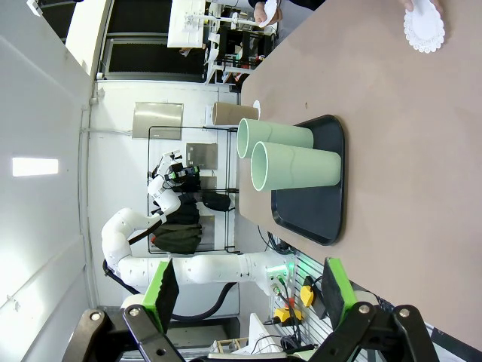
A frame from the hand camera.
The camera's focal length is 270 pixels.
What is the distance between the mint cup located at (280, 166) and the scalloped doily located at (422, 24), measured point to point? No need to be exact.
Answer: 13 inches
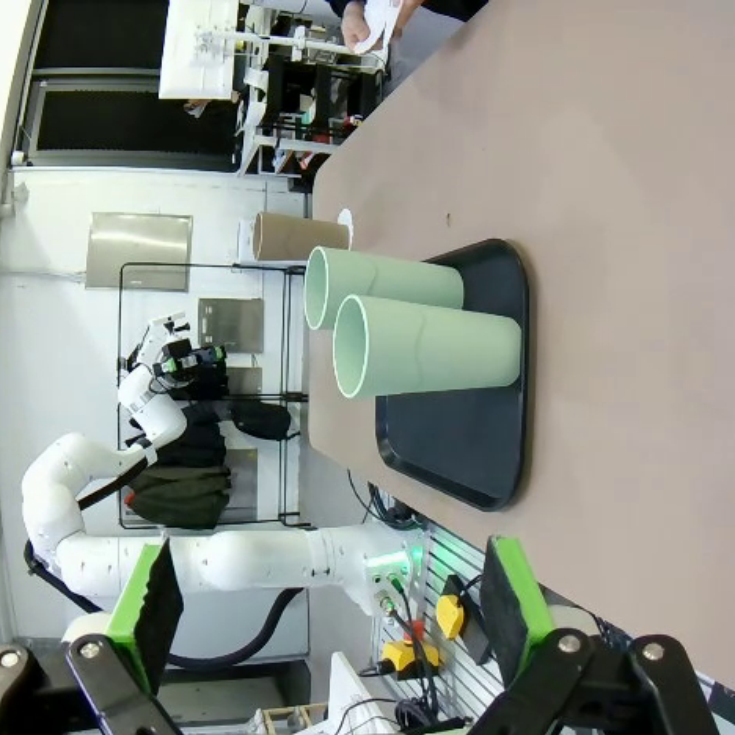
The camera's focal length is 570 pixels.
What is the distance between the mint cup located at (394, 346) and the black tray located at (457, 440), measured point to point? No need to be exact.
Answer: 8 inches
